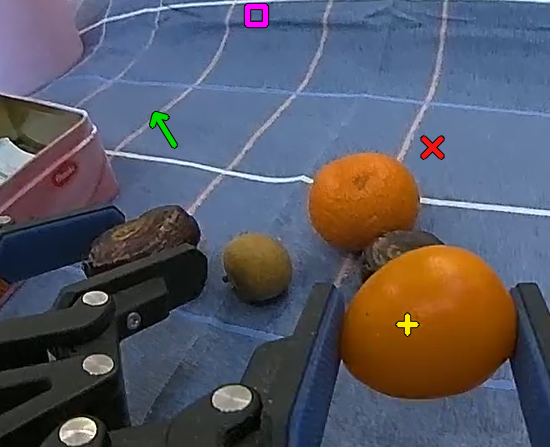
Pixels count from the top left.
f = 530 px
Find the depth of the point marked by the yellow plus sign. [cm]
9.9
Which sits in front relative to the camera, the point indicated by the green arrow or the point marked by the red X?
point marked by the red X
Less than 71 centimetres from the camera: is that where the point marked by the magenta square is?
Yes
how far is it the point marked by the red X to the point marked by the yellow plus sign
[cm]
19.0
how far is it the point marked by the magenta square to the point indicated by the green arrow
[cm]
11.6
